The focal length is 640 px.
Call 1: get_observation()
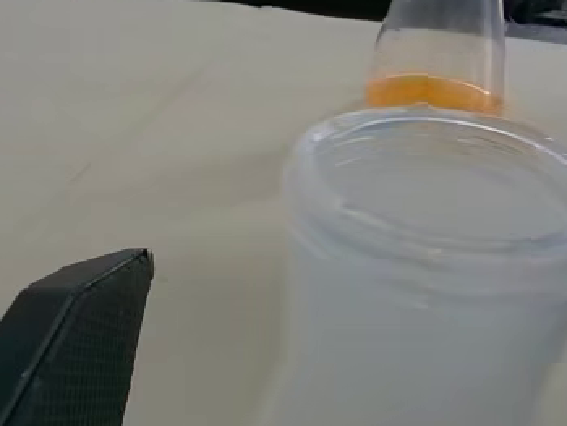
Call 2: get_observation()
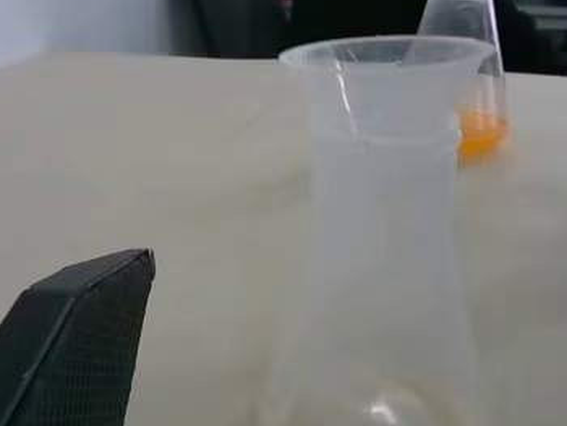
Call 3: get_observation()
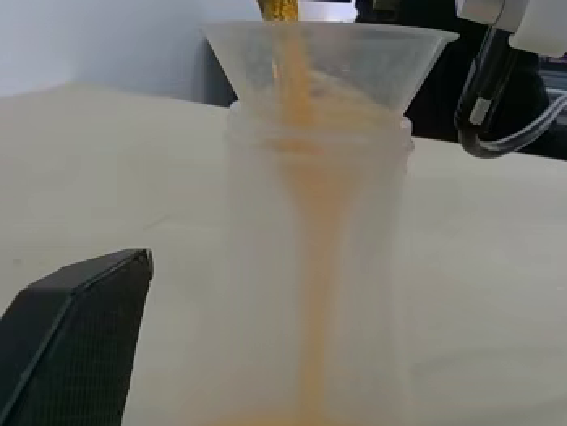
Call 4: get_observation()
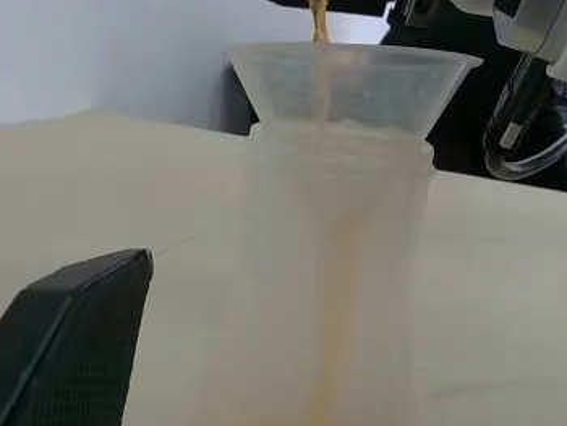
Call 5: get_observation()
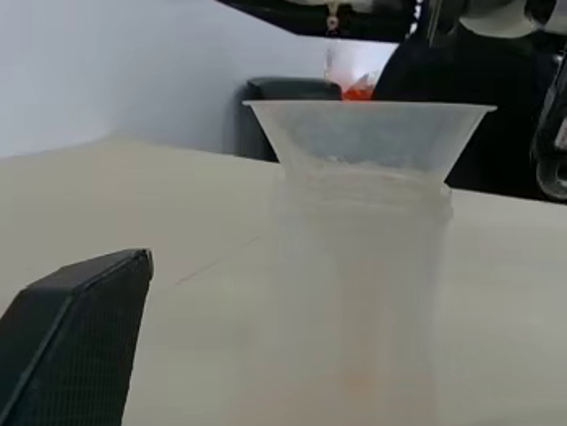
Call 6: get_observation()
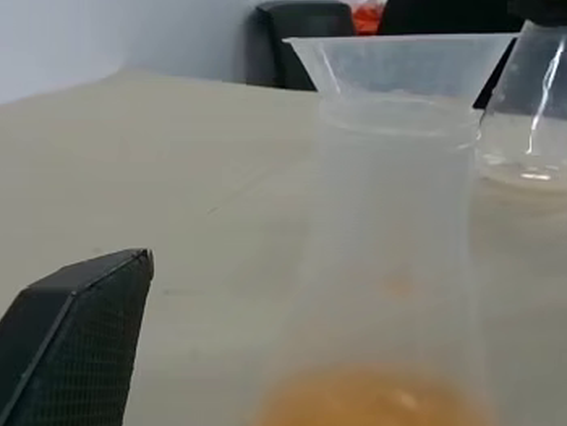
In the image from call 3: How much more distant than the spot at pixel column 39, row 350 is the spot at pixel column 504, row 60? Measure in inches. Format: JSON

{"estimate_in": 4.4}

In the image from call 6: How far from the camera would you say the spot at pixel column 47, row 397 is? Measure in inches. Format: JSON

{"estimate_in": 2.5}

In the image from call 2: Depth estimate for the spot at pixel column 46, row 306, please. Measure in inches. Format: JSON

{"estimate_in": 2.9}

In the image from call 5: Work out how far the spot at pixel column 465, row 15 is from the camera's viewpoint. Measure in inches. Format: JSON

{"estimate_in": 7.6}

